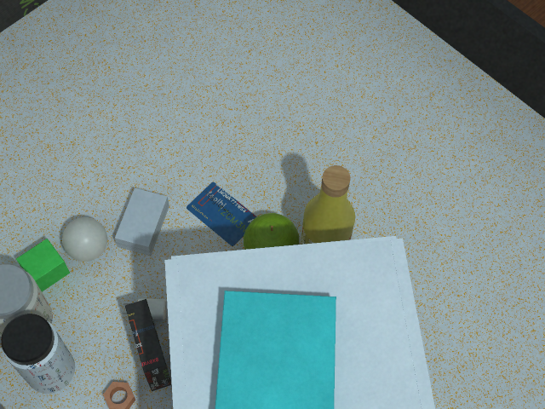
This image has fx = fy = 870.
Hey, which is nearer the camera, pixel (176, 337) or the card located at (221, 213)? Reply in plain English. Pixel (176, 337) is nearer.
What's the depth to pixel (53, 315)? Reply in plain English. Roughly 109.4 centimeters from the viewpoint.
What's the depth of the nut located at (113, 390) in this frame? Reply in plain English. Estimated at 104.2 centimeters.
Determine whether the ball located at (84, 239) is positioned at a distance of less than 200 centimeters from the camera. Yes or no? yes
